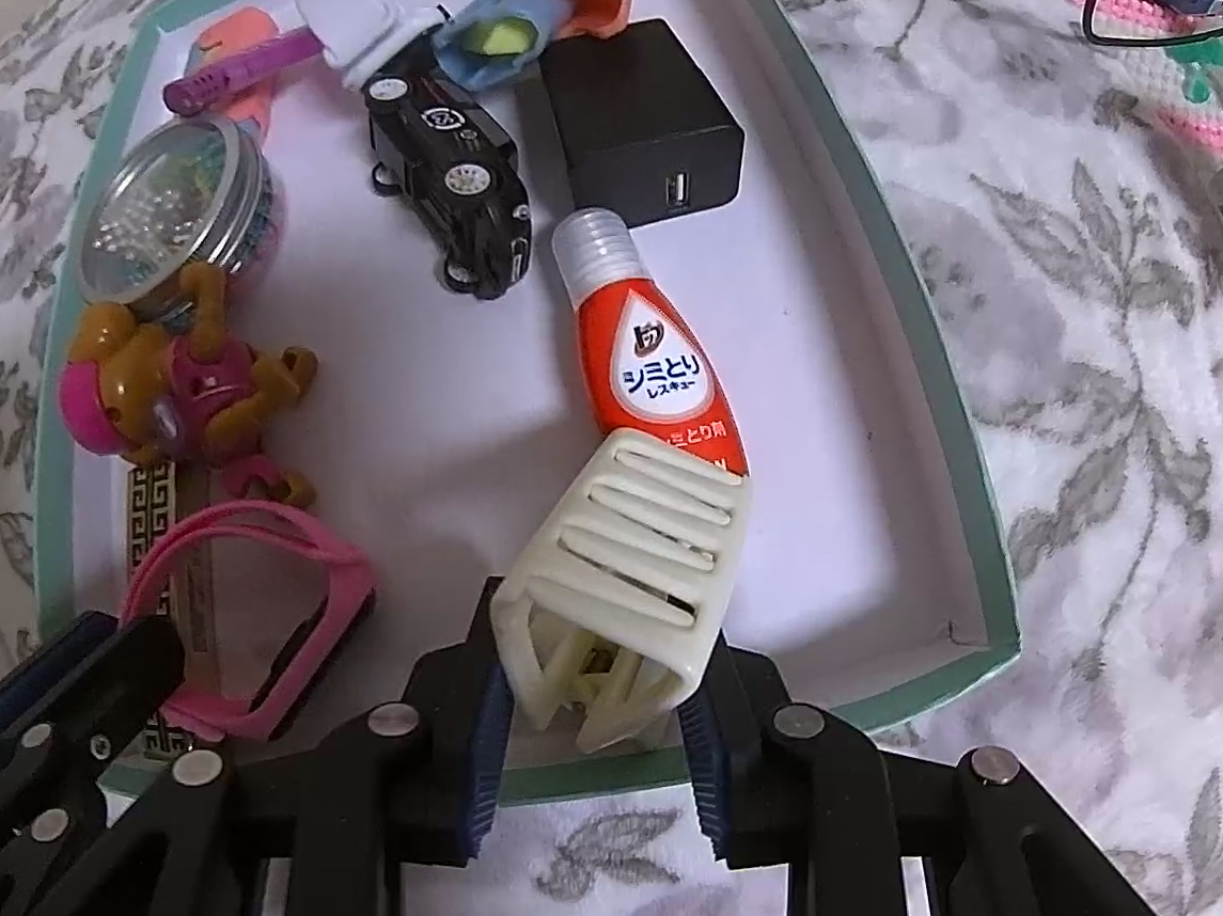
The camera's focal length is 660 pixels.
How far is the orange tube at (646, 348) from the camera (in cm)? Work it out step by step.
True size ≈ 2.5 cm
Endpoints: (583, 373), (690, 331)
Size in the image = √((690 - 583)² + (373 - 331)²) = 115 px
Distance from the camera = focal length × true size / size in the image = 660 × 2.5 / 115 = 14.3 cm
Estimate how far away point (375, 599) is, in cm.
14.3
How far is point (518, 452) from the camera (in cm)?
15.4
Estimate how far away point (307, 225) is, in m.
0.181
